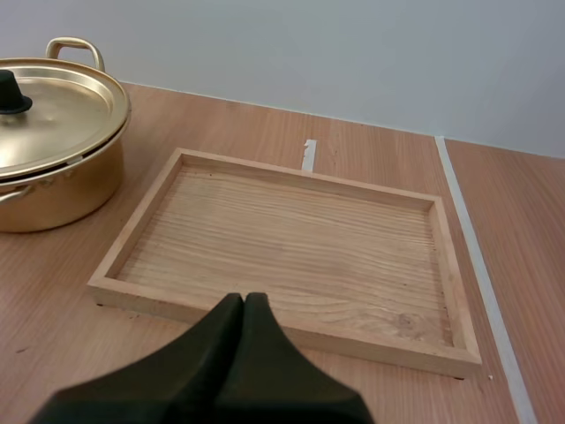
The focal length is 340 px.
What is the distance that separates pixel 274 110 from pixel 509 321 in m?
0.346

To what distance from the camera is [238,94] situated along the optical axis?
0.451 m

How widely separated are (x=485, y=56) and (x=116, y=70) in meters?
0.452

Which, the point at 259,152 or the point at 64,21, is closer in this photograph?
the point at 259,152

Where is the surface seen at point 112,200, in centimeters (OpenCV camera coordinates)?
(-15.8, -1.3, 31.2)

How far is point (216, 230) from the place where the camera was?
11.43 inches

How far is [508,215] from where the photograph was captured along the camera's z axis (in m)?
0.355

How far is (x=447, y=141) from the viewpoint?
445 mm

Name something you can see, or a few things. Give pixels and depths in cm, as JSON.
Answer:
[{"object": "pot", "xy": [53, 142], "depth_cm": 24.8}, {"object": "tray", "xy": [292, 174], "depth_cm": 32.8}]

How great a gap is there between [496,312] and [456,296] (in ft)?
0.165

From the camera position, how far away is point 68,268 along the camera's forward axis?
259 millimetres

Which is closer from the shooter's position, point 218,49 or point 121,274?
point 121,274

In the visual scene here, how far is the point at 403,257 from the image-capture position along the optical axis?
29.1cm

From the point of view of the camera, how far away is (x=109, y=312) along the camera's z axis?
0.239 meters

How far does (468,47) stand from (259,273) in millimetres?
334

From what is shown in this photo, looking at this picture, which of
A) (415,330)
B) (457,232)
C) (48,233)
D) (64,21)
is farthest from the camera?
(64,21)

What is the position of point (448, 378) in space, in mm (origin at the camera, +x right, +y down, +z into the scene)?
(112, 111, 232)

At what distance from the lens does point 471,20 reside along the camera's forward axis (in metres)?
0.351
